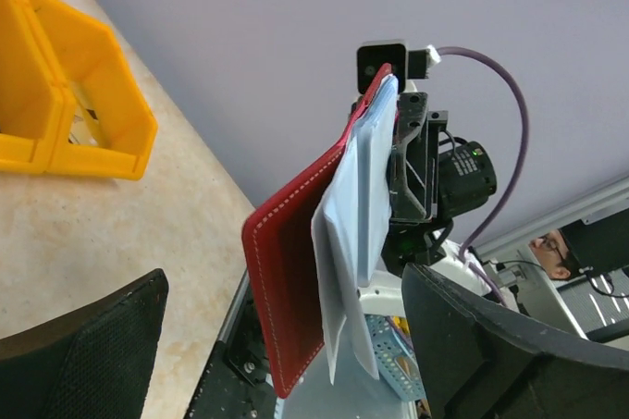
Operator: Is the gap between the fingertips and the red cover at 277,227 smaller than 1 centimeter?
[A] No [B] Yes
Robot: A
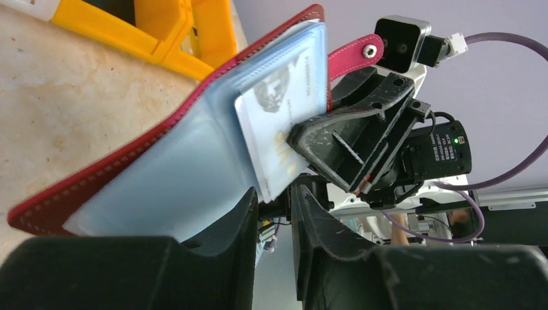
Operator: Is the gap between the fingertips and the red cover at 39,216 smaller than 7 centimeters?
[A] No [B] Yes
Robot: A
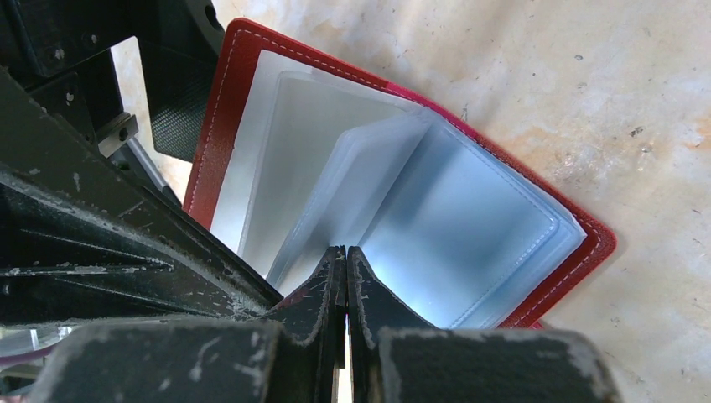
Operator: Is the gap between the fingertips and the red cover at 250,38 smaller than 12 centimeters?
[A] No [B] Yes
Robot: B
